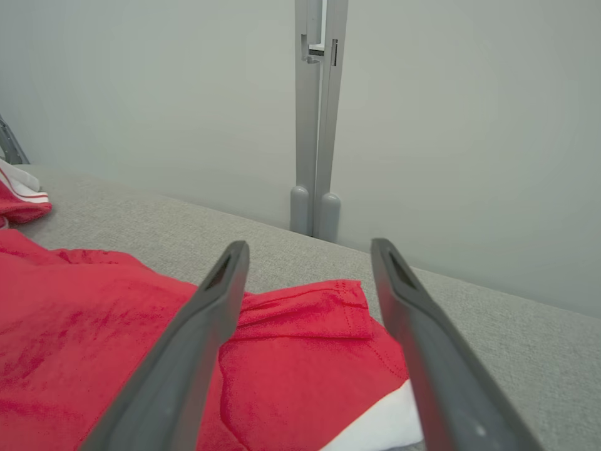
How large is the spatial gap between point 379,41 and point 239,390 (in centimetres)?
46.3

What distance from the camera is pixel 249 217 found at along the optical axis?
0.739 meters

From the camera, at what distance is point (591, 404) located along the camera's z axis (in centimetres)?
21.4

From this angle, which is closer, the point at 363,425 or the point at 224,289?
the point at 224,289

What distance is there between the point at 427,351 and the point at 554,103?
0.484 metres

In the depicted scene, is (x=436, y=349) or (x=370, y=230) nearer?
(x=436, y=349)

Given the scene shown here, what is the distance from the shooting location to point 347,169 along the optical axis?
0.570m

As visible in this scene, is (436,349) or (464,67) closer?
(436,349)

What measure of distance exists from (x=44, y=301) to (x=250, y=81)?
1.562 feet

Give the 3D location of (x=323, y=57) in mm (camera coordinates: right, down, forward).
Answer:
(36, -261, 475)

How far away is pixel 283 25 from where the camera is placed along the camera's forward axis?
47.1cm

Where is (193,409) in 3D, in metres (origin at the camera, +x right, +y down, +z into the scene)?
(-0.023, 0.039, 0.066)

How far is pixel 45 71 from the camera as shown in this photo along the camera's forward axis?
0.726 metres

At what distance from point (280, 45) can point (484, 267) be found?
0.529m

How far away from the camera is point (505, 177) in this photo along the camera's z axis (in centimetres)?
47.2

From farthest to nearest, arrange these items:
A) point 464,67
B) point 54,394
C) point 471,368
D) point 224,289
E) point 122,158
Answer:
point 122,158
point 464,67
point 54,394
point 224,289
point 471,368

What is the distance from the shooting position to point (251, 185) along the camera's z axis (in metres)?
0.681

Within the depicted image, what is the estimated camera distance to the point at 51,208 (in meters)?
0.369

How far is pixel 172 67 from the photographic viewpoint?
1.929 ft

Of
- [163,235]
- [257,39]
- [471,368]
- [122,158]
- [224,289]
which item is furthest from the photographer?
[122,158]

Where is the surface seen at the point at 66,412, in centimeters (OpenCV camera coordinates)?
(-12.4, 10.0, 15.9)

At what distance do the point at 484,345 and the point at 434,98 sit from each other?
34.9 centimetres

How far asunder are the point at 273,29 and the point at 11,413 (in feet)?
1.748
